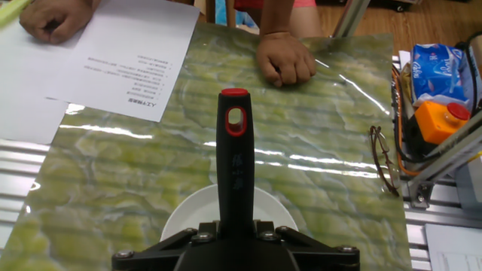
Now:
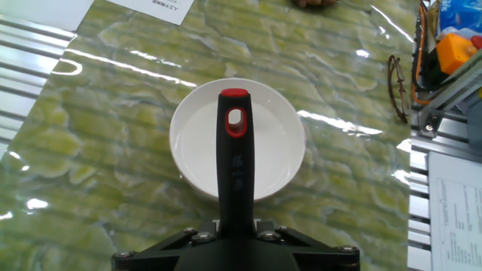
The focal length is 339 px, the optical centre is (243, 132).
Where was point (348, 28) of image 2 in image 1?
[326, 102]
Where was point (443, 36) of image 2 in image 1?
[419, 103]
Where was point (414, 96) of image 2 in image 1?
[401, 165]
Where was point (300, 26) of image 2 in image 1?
[278, 106]
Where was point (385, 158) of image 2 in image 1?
[383, 238]
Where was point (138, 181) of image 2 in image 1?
out of view
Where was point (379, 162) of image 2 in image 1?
[378, 243]
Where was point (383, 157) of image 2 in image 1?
[381, 238]
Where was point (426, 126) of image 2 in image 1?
[418, 197]
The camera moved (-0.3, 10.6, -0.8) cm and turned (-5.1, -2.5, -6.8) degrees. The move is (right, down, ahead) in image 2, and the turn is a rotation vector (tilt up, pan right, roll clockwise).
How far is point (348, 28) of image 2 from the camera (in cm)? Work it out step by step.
Same point in image 1: (326, 102)
Lens distortion: small
Without the rotation = (326, 102) rotated by (5.1, 2.5, 6.8) degrees = (348, 82)
Disparity in y = 82 - 28 = 54 px
Pixels from centre = 82 - 132 = -50 px
Depth = (focal length * move down - pixels from centre * move ahead) / disparity = (339 * 10.6 - (-50) * (-0.8)) / 54 = (3593.4 - 40) / 54 = 3553.4 / 54 = 65.8 cm
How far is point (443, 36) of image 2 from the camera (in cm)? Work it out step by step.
Same point in image 1: (419, 103)
Lens distortion: small
Without the rotation = (419, 103) rotated by (5.1, 2.5, 6.8) degrees = (444, 94)
Disparity in y = 94 - 36 = 58 px
Pixels from centre = 94 - 132 = -38 px
Depth = (focal length * move down - pixels from centre * move ahead) / disparity = (339 * 10.6 - (-38) * (-0.8)) / 58 = (3593.4 - 30.4) / 58 = 3563 / 58 = 61.4 cm
